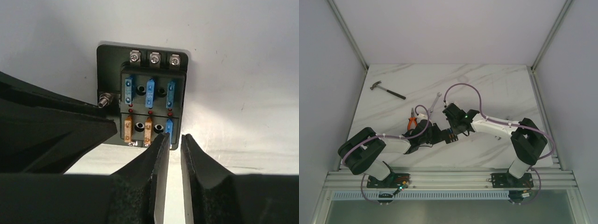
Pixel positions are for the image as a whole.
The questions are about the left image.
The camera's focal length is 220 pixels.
> Does a 1 in opening suffice to grasp the fuse box at (149, 100) across its width?
No.
